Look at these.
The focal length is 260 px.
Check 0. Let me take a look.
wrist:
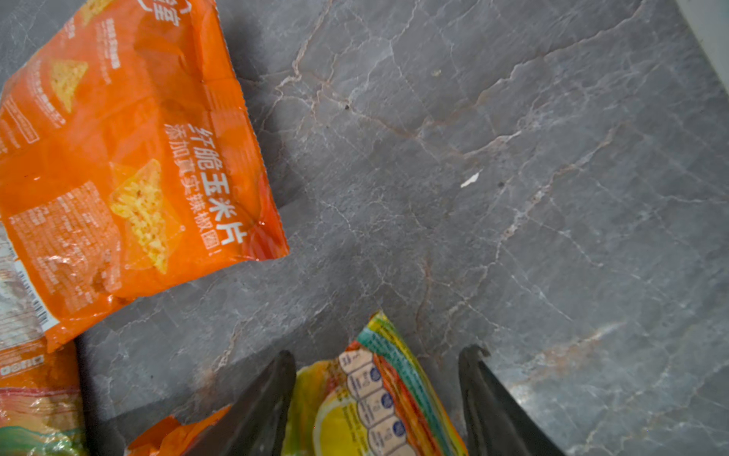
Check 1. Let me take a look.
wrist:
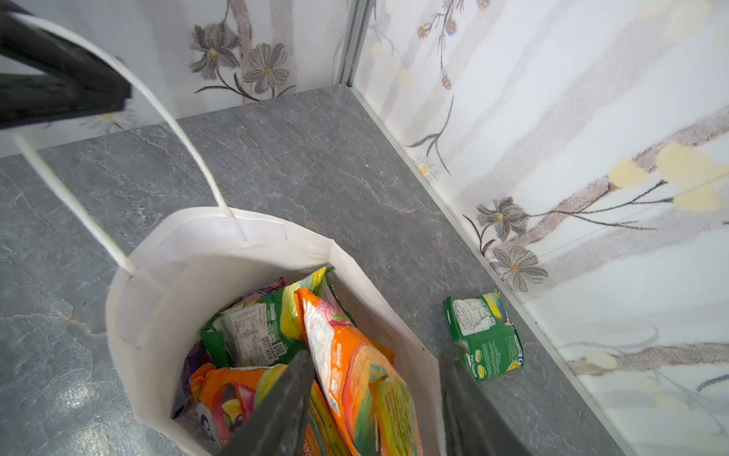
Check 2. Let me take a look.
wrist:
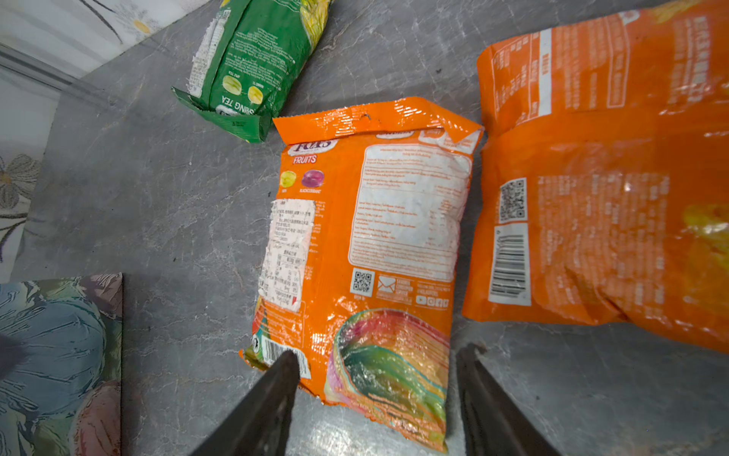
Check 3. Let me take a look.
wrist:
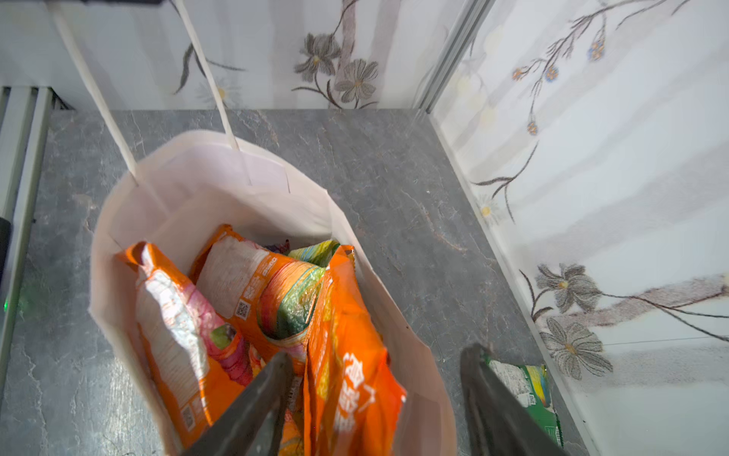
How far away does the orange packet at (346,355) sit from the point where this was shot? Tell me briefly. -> 0.10 metres or so.
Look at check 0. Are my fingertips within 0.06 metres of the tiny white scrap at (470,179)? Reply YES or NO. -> NO
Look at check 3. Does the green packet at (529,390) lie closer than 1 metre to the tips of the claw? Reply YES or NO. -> YES
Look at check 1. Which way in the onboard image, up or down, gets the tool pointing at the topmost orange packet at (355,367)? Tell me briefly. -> Down in the wrist-cam view.
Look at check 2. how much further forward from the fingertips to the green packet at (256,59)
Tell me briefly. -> That'd be 0.17 metres.
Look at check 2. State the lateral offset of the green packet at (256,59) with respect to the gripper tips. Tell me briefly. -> I'd say 0.09 metres left.
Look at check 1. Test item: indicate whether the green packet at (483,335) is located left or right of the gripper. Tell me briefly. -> Pretty sure it's right.
